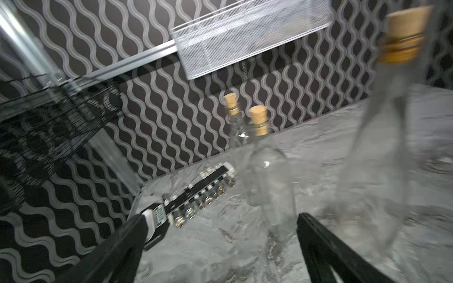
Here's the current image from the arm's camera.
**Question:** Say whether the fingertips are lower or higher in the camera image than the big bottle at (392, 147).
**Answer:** lower

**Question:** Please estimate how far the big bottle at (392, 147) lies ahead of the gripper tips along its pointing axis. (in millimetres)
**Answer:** 84

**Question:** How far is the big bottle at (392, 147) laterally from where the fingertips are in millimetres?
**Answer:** 183 to the right

